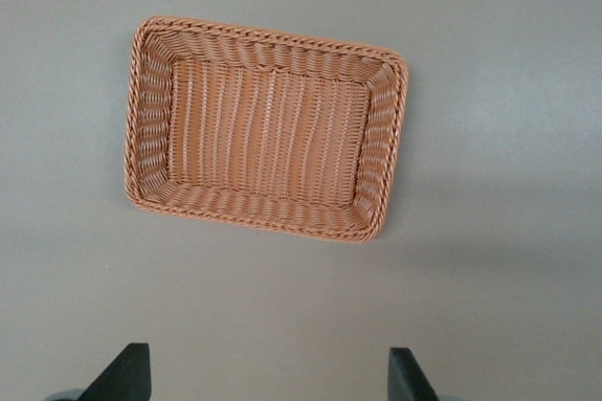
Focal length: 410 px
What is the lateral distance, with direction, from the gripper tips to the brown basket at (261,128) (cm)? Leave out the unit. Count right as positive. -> -3.8
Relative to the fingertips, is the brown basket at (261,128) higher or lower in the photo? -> higher
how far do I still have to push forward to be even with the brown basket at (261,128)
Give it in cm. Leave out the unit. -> 41.5
